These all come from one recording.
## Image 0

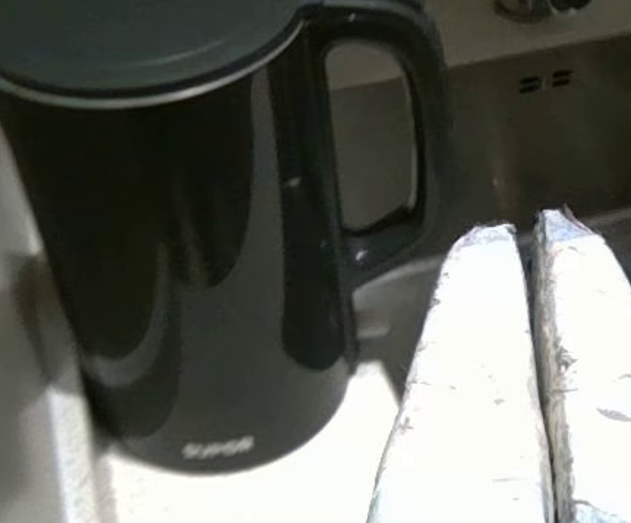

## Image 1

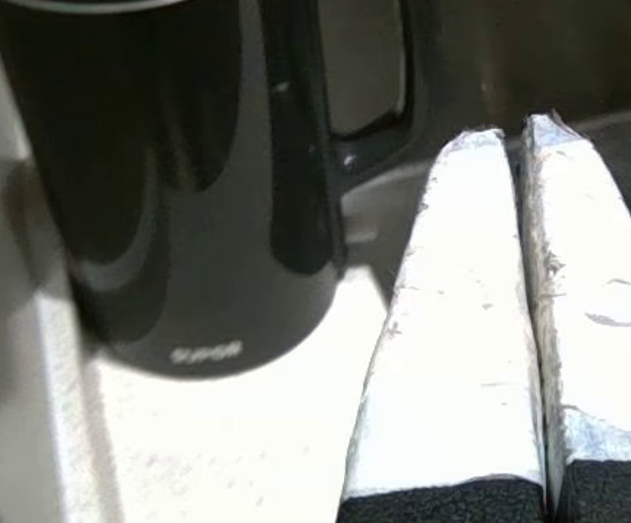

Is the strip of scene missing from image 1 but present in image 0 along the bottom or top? top
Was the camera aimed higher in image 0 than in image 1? yes
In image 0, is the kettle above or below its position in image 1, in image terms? below
